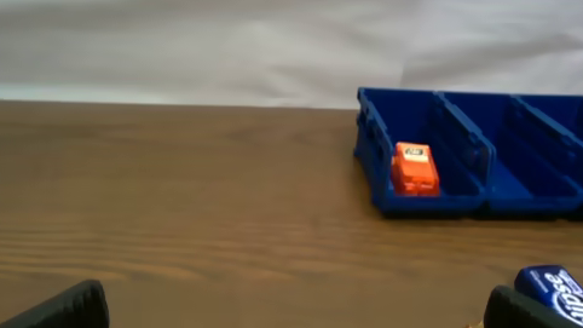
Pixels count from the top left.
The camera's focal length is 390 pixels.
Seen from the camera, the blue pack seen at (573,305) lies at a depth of 11.2 inches.
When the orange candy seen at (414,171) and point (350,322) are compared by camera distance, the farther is the orange candy seen at (414,171).
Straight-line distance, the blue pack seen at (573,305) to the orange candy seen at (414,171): 6.6 inches.
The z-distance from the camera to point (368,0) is 21.2 inches.
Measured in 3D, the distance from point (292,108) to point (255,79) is 2.9 inches.
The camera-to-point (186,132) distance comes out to 21.0 inches.
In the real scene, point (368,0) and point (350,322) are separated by 16.8 inches, point to point.
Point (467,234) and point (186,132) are 14.4 inches apart.
